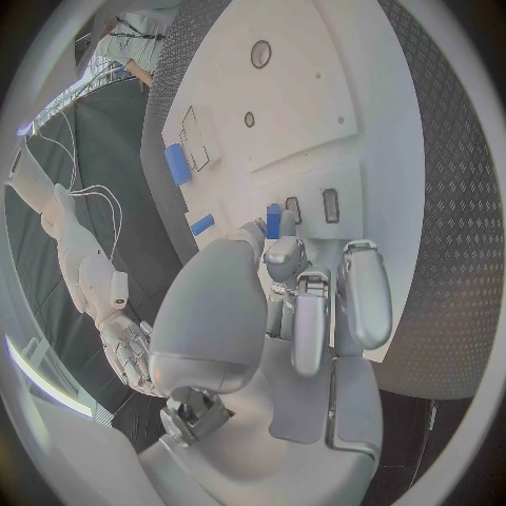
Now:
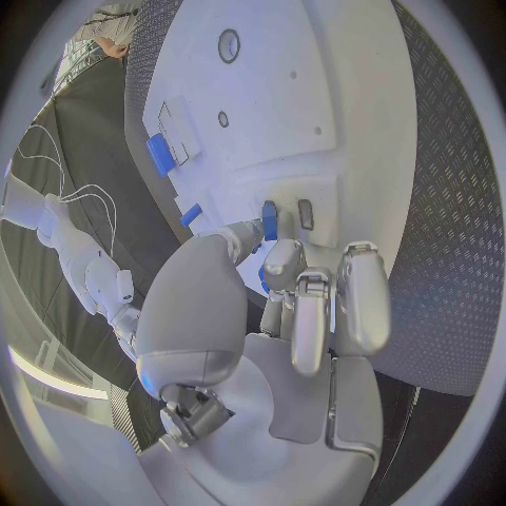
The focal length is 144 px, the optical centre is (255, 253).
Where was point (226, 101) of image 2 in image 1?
[254, 102]
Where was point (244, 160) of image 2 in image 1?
[267, 158]
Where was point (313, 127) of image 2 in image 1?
[337, 116]
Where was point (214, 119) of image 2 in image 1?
[240, 120]
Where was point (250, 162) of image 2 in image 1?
[274, 159]
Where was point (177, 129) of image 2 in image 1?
[200, 131]
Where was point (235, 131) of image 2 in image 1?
[261, 129]
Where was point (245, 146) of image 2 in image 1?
[270, 142]
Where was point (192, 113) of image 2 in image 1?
[216, 119]
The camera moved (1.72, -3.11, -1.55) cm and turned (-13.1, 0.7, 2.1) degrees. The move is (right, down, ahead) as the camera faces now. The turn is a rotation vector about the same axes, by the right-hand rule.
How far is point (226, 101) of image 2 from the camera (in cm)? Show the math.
Match in image 1: (254, 102)
Lens distortion: too large to triangulate
Depth by eye: about 9.2 cm
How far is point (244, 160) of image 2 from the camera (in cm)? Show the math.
Match in image 1: (267, 158)
Lens distortion: too large to triangulate
Depth by eye: about 12.0 cm
